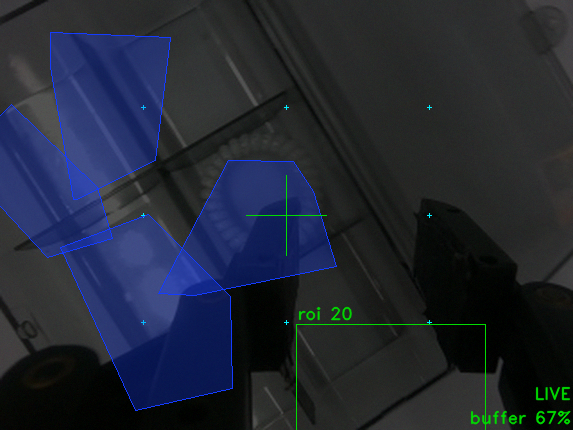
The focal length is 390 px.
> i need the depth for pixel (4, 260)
143 millimetres
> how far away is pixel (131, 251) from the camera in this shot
175 millimetres
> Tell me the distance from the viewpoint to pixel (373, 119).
178 millimetres
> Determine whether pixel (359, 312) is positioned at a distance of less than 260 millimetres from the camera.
Yes
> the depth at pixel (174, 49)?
176 millimetres
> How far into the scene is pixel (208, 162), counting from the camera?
173 millimetres
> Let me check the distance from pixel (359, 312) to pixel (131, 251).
105 millimetres
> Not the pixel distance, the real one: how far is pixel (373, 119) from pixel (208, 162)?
77 millimetres
